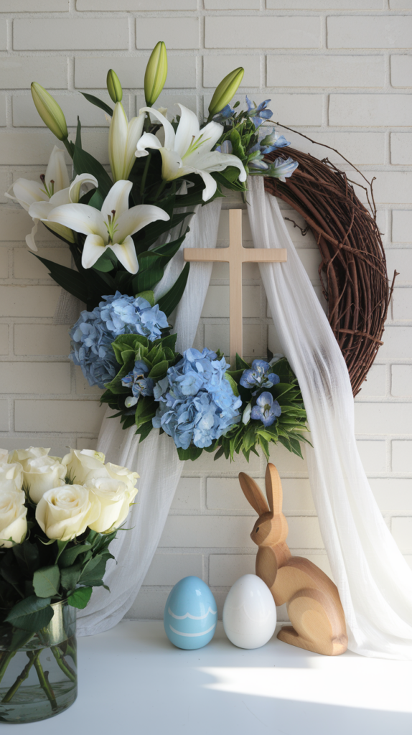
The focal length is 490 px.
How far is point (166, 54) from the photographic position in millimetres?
1088

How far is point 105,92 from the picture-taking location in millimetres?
1136

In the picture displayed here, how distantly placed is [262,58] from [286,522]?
1047 mm

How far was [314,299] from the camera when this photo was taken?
3.44ft

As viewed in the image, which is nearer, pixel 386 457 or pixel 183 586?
pixel 183 586

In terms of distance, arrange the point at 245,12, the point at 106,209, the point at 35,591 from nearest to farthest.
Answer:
the point at 35,591 < the point at 106,209 < the point at 245,12

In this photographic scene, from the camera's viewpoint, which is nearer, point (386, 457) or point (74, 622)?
point (74, 622)

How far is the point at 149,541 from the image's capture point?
41.7 inches

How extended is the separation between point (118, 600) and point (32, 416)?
0.46m

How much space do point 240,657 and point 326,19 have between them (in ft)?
4.58

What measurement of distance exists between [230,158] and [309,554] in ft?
2.91

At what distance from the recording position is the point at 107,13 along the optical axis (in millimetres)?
1121

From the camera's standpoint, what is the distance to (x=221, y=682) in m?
0.88

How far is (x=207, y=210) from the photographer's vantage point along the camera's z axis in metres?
1.10

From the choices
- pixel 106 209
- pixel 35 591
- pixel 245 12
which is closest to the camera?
pixel 35 591

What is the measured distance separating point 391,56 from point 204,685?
1385 millimetres

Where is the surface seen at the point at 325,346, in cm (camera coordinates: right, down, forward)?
(25, -4, 103)

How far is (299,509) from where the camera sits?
3.72 feet

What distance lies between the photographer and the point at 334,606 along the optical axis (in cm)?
96

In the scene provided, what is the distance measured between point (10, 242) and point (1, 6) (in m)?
0.54

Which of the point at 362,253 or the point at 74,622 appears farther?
the point at 362,253

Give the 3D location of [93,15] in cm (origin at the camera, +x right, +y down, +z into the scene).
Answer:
(-26, -81, 112)

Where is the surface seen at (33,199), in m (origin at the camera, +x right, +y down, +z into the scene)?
(-0.37, -0.36, 1.03)
